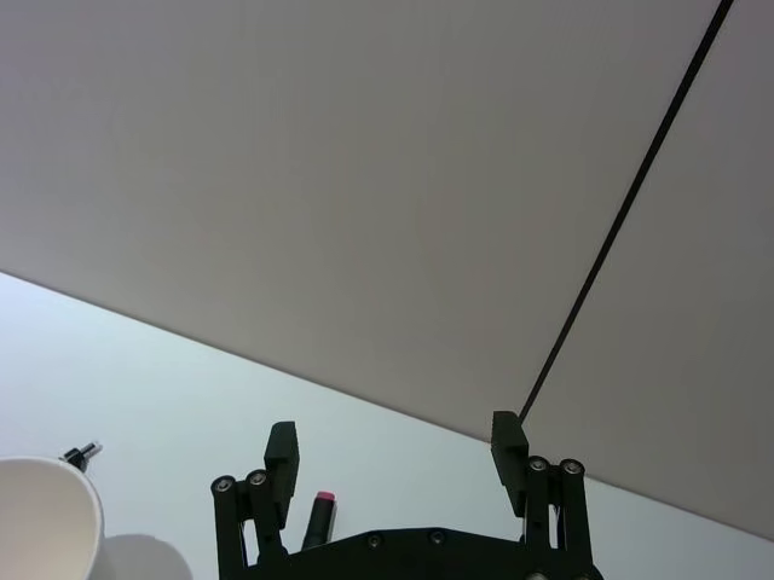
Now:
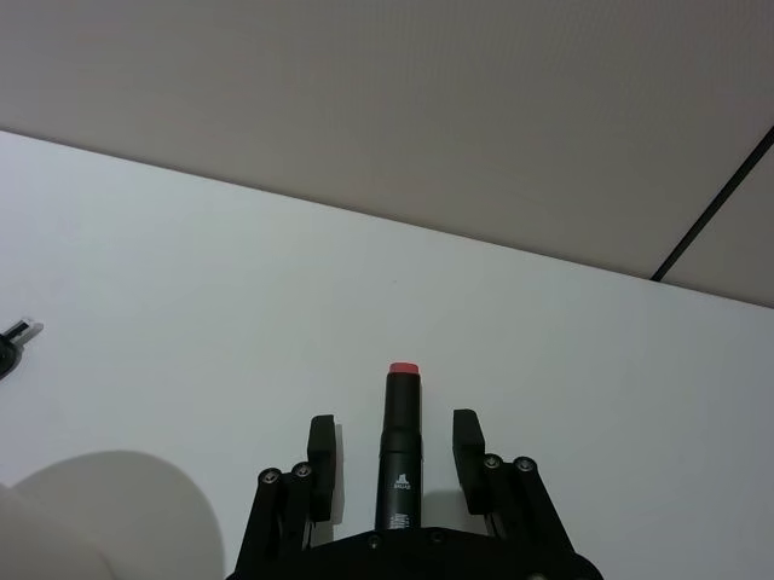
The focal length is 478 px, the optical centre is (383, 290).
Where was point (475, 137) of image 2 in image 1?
[388, 354]
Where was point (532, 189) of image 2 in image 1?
[424, 386]
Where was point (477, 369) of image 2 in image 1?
[379, 502]
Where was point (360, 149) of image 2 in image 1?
[322, 349]
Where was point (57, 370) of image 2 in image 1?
[105, 476]
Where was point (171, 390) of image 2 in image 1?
[178, 498]
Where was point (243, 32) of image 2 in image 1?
[259, 284]
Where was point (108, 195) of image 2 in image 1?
[155, 354]
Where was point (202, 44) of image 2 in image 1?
[235, 284]
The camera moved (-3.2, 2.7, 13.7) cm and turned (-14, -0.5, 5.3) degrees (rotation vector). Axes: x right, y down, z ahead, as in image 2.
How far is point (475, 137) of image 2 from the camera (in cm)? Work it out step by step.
Same point in image 1: (388, 354)
Lens distortion: small
Corrected for the turn = (388, 354) rotated by (14, 0.5, -5.3) degrees = (393, 236)
Shift in y = 236 - 137 = 99 px
Pixels from centre = 236 - 290 = -54 px
Depth = (focal length × move down - pixels from centre × move ahead) / shift = (478 × 2.7 - (-54) × 13.7) / 99 = (1290.6 - (-739.8)) / 99 = 2030.4 / 99 = 20.5 cm
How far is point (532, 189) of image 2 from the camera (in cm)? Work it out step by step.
Same point in image 1: (424, 386)
Lens distortion: small
Corrected for the turn = (424, 386) rotated by (14, 0.5, -5.3) degrees = (431, 264)
Shift in x = 431 - 532 = -101 px
Pixels from centre = 431 - 383 = 48 px
Depth = (focal length × move right - pixels from centre × move ahead) / shift = (478 × (-3.2) - 48 × 13.7) / (-101) = (-1529.6 - 657.6) / (-101) = -2187.2 / (-101) = 21.7 cm
